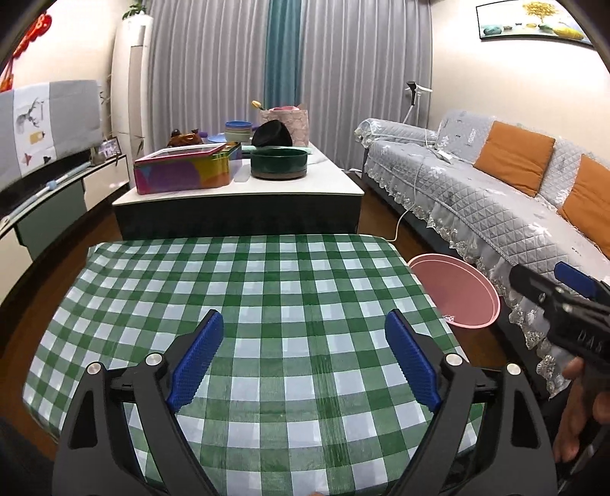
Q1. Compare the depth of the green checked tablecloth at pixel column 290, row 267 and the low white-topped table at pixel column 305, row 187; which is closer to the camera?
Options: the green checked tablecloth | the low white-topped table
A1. the green checked tablecloth

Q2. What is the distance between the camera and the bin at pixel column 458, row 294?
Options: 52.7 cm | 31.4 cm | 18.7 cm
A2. 52.7 cm

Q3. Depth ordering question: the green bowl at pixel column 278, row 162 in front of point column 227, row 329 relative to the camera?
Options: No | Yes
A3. No

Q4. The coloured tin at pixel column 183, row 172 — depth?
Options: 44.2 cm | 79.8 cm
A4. 44.2 cm

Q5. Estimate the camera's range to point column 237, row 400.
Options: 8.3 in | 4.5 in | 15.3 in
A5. 8.3 in

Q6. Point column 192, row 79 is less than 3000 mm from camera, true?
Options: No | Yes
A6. Yes

